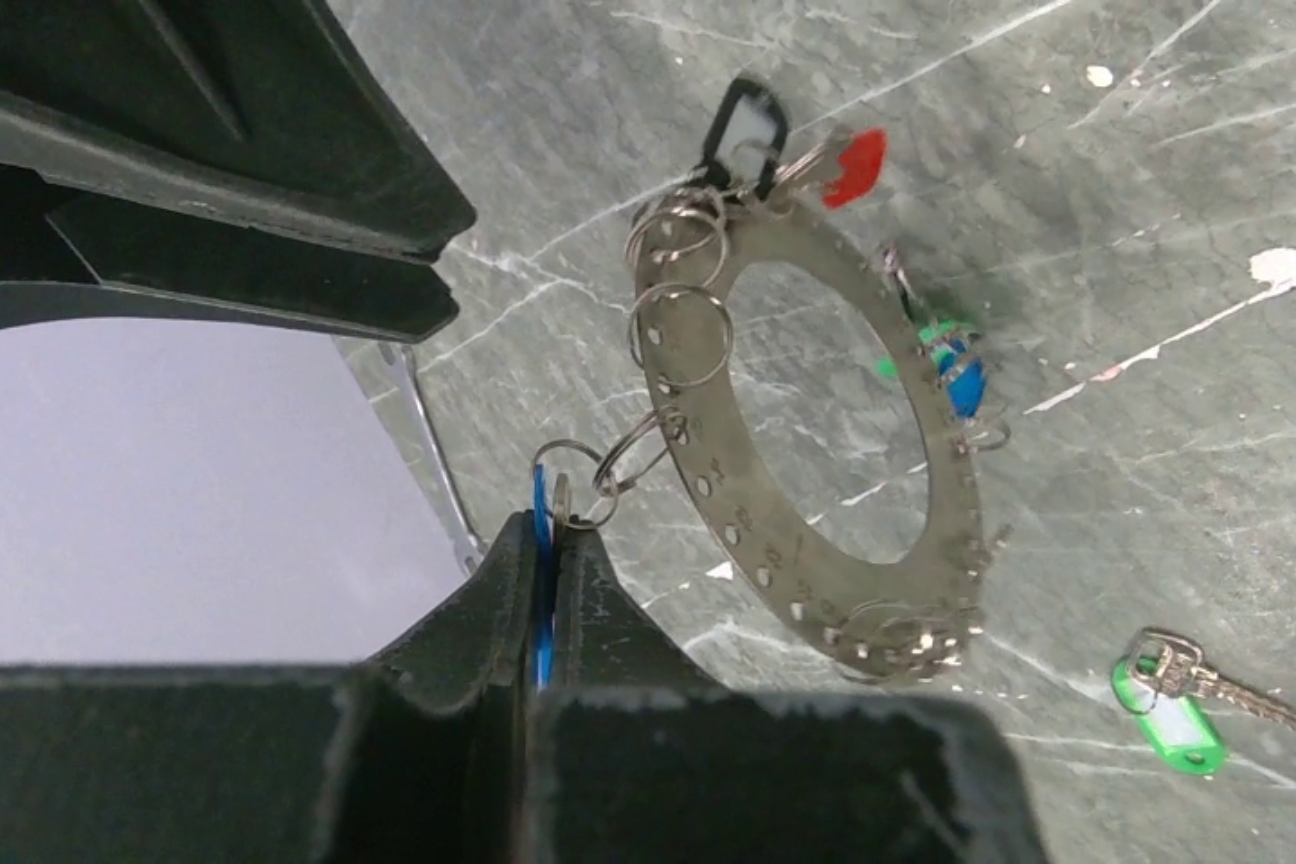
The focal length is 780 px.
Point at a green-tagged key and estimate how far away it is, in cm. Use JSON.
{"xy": [1174, 724], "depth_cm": 29.7}
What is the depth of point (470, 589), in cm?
10.3
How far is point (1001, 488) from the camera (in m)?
0.32
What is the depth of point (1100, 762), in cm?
32.8
